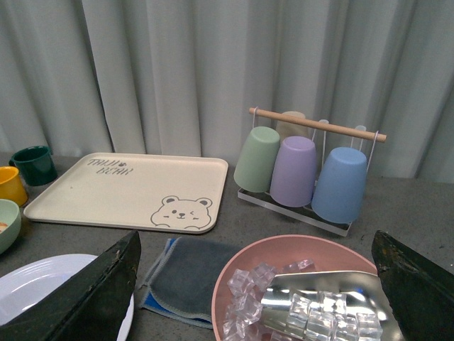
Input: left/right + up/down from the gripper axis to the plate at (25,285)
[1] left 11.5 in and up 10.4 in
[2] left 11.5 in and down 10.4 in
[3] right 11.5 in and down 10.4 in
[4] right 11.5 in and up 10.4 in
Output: [2]
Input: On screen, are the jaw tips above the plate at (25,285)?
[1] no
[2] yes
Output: [2]
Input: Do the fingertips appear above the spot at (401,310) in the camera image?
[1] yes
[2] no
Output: [1]
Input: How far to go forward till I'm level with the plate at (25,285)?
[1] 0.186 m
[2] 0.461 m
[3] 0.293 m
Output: [1]
